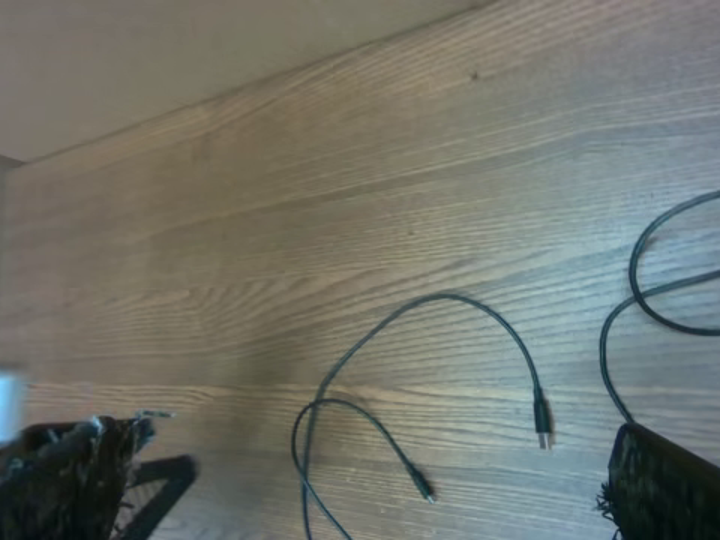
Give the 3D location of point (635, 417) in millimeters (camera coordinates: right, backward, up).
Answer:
(221, -382, -119)

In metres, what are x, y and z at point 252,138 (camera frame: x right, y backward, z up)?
(-0.134, -0.614, 0.165)

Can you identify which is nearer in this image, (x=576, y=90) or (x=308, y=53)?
(x=576, y=90)

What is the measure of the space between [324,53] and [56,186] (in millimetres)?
541

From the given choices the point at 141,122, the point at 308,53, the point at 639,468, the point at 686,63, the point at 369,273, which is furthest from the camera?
the point at 141,122

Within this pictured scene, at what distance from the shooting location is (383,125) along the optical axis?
0.524 metres

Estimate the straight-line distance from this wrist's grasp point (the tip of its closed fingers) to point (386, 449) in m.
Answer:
0.415

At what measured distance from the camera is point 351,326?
517 millimetres

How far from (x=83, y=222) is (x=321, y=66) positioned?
464mm

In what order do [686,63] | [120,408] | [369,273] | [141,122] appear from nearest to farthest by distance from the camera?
[686,63] → [369,273] → [120,408] → [141,122]

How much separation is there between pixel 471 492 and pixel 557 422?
10.3 centimetres

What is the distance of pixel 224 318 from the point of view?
1.987 ft

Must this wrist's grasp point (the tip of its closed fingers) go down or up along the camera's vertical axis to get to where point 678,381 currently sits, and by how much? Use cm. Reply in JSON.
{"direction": "down", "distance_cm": 5.3}

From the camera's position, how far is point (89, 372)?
0.723m

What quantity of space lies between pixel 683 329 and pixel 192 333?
534 mm

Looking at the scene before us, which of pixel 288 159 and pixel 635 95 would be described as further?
pixel 288 159

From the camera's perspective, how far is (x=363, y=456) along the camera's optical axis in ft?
1.623

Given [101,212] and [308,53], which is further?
[101,212]

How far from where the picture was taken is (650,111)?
39.8cm

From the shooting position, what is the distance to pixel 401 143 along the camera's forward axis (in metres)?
0.511

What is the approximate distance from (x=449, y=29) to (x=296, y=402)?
43.0 cm

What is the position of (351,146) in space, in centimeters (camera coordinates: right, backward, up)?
(-0.9, -54.1, 13.8)

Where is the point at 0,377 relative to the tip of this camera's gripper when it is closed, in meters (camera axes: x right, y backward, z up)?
(-0.202, -0.180, -0.025)

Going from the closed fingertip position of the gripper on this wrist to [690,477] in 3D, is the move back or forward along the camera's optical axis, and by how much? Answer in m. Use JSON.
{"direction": "back", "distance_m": 0.024}

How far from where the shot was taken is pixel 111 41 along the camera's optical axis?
538 millimetres

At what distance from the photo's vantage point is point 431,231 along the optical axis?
484 mm

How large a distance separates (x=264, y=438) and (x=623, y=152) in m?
0.468
